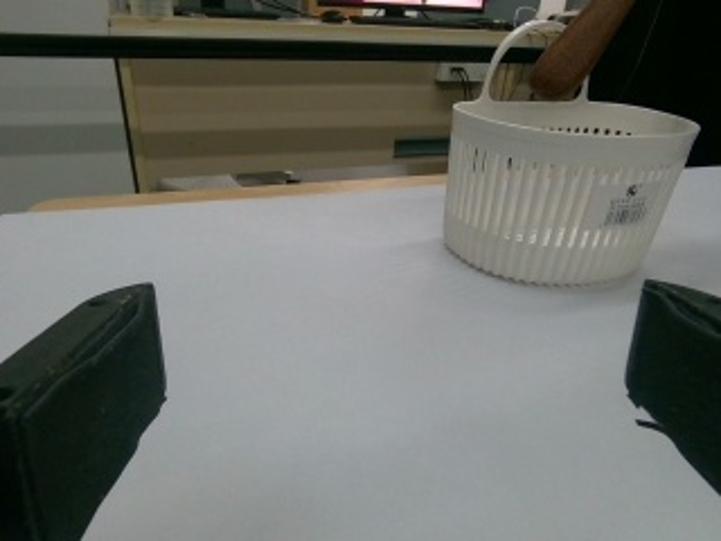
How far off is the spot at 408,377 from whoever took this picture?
Approximately 23.9 cm
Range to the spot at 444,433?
Approximately 20.8 cm
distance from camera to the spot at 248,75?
Approximately 134.2 cm
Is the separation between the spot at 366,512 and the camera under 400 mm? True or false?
True
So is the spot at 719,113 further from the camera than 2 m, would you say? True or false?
False
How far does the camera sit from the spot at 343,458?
Approximately 19.4 cm
